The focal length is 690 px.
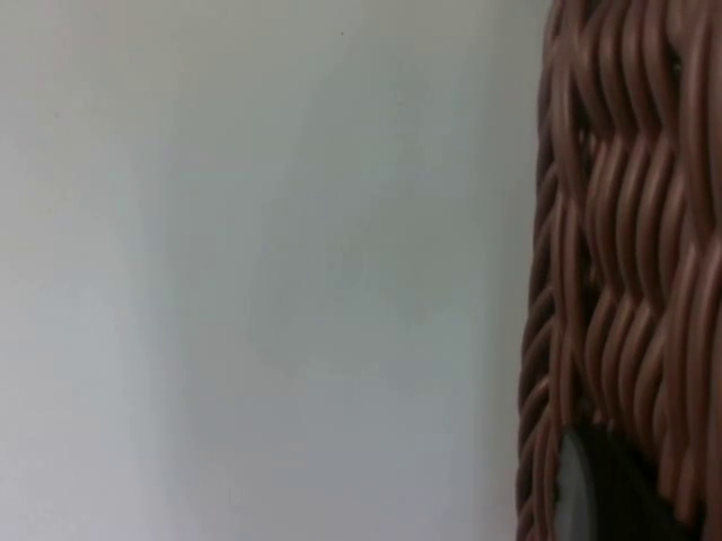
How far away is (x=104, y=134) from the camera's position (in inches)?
7.75

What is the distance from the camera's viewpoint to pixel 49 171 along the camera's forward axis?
193mm

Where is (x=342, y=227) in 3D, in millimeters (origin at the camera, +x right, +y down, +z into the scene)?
(-8, -19, 233)

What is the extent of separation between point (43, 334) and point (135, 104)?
0.071 m

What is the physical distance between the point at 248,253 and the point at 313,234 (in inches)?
0.88

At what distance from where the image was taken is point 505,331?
27.0cm

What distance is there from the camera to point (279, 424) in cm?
23.8

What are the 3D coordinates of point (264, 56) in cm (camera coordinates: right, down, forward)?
(-3.1, -6.9, 21.1)

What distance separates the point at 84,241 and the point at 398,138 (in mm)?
105

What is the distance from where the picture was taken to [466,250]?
0.837 ft

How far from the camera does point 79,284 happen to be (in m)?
0.202

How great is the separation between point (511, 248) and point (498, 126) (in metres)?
0.046

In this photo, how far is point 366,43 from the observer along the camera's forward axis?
22.3 cm

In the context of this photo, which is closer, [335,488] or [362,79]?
[362,79]

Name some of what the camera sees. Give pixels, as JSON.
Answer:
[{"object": "basket", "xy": [632, 247]}]

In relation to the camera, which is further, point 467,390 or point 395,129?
point 467,390

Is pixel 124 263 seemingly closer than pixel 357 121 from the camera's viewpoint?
Yes

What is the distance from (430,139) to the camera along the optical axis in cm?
24.0
